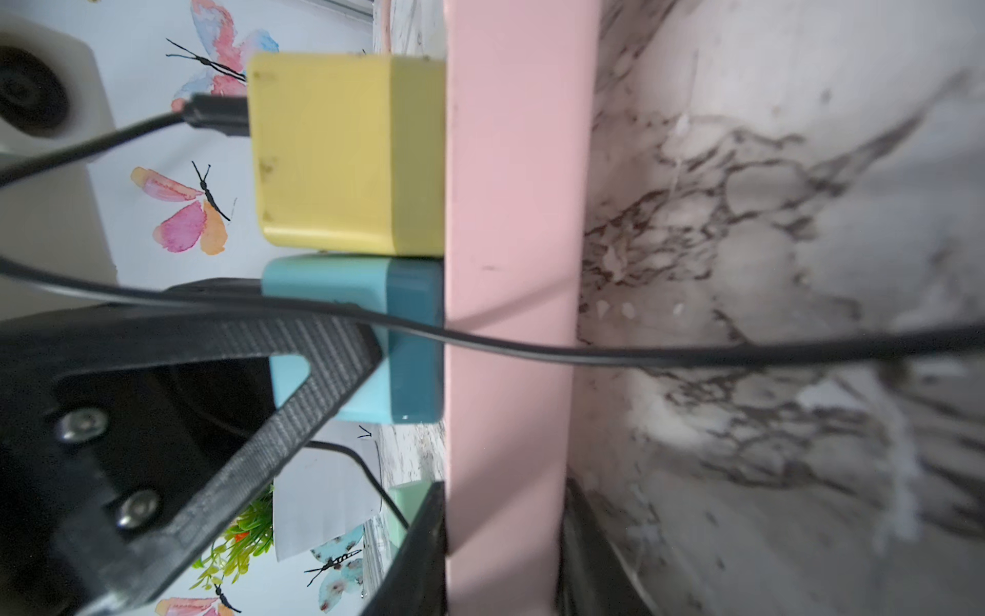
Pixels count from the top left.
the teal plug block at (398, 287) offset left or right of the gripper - 2.3 centimetres left
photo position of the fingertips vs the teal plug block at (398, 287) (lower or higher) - lower
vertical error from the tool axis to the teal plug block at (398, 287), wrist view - 5.6 centimetres up
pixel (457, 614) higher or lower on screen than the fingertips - lower
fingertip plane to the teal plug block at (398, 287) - 1.0 centimetres
